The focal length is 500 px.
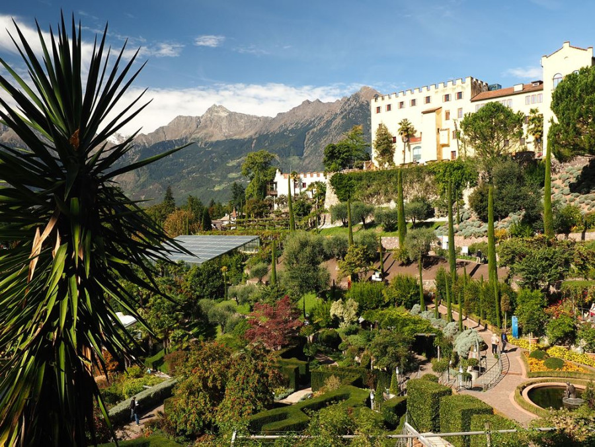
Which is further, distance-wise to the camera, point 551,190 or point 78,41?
point 551,190

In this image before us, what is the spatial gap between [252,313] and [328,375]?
888cm

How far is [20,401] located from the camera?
434cm

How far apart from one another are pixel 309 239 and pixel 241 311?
7.90 meters

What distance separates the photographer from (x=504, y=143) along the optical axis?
5053 cm

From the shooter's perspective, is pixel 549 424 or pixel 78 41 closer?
pixel 78 41

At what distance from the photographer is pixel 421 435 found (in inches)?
506

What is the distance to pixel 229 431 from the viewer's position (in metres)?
14.3

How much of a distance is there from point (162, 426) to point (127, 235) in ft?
53.2

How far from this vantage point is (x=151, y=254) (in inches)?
213

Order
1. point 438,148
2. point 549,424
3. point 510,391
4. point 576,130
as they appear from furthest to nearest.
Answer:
point 438,148
point 576,130
point 510,391
point 549,424

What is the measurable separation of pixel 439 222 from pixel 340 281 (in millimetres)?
15236

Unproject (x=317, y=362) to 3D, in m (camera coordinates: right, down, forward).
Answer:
(1.09, 7.74, 28.14)

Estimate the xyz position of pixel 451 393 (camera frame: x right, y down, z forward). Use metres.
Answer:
(5.76, 6.36, 18.89)

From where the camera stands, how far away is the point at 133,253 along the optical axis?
5.31m

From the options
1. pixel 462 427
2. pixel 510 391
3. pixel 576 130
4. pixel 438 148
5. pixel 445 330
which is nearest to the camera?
pixel 462 427

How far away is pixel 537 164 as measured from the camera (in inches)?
1917

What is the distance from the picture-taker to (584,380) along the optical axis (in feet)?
70.3

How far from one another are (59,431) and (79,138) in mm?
2795

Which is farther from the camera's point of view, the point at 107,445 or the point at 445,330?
the point at 445,330

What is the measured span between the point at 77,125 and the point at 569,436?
13205 mm

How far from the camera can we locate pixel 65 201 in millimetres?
4770

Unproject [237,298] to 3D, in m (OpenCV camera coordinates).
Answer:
(-4.95, 6.15, 41.25)
